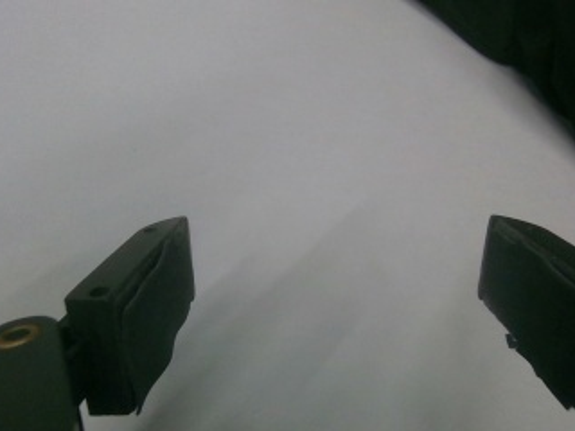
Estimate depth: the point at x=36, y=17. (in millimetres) 178 mm
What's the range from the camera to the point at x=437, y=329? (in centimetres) 13.2 cm
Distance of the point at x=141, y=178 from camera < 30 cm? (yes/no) yes
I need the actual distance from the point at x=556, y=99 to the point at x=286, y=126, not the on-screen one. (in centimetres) 15.1 cm
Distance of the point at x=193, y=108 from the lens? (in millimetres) 165 mm
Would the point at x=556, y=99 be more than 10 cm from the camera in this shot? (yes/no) yes
